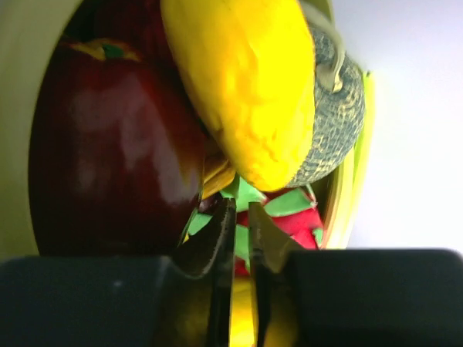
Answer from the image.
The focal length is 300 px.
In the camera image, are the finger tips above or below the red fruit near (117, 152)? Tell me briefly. In the camera image, the finger tips are below the red fruit near (117, 152).
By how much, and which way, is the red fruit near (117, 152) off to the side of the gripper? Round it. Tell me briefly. 3 centimeters left, roughly.
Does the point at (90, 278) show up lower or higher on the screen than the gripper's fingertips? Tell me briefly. In the image, the point at (90, 278) appears lower than the gripper's fingertips.
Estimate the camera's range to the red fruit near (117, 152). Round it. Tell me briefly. I'd estimate 8 centimeters.
